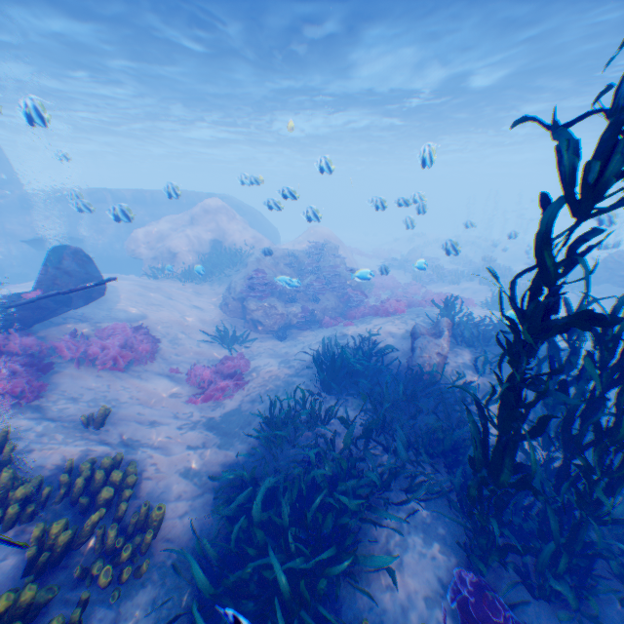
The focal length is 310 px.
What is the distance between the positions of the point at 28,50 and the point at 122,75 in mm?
4219

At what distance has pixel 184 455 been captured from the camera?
269 inches

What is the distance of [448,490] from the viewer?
5.94m

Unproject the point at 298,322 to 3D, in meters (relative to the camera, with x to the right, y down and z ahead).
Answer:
(-0.63, 0.49, 14.88)

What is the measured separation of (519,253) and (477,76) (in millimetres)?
20057

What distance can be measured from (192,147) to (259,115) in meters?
19.7

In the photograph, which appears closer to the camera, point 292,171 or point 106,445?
point 106,445

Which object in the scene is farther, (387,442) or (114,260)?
(114,260)

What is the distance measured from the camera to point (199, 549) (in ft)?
15.5

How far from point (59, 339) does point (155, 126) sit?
29.6 meters

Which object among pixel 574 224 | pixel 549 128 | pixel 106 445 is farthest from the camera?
pixel 106 445

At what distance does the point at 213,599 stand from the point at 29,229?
24640mm

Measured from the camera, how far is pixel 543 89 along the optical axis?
20.1m

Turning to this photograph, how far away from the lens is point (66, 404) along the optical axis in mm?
6891

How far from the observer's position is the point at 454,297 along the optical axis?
11.8 metres

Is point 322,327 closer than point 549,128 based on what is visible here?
No

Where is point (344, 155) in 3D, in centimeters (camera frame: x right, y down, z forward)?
(493, -2362, 4709)

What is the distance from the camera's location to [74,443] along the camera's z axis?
5992 millimetres

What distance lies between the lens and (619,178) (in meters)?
2.79

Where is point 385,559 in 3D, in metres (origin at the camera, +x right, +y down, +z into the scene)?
(1.08, 3.64, 4.59)

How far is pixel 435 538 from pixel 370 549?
110 cm

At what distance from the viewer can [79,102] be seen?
23453 millimetres

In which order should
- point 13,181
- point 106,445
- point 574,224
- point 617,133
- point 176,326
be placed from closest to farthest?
1. point 617,133
2. point 574,224
3. point 106,445
4. point 176,326
5. point 13,181
